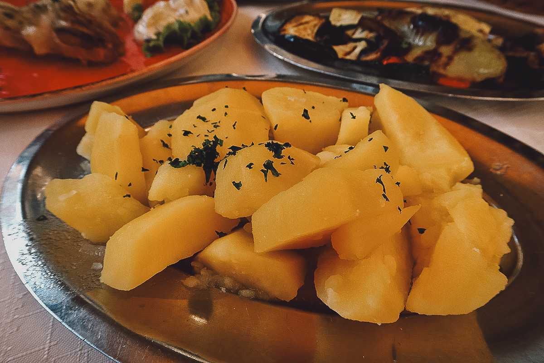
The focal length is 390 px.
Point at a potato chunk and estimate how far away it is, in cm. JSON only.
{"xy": [322, 207], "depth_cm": 14.7}
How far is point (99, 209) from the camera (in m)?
0.19
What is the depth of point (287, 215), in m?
0.15
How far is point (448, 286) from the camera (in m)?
0.16
